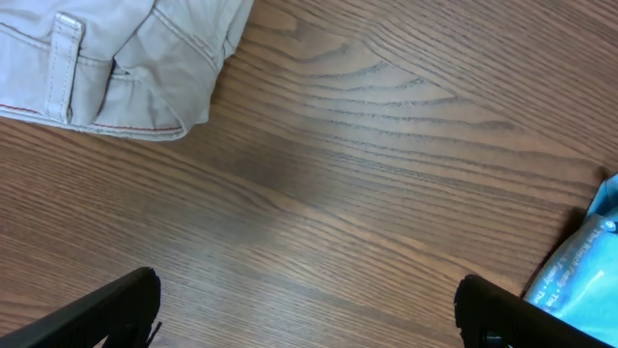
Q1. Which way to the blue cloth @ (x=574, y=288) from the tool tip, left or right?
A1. For alignment with the blue cloth @ (x=574, y=288), the direction of travel is right.

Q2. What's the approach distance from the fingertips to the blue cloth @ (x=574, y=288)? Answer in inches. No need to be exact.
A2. Looking down the gripper's axis, the fingertips are behind the blue cloth @ (x=574, y=288) by 5 in.

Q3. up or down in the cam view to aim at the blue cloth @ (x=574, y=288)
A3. To be aimed dead at the blue cloth @ (x=574, y=288), I should move in my camera view down.

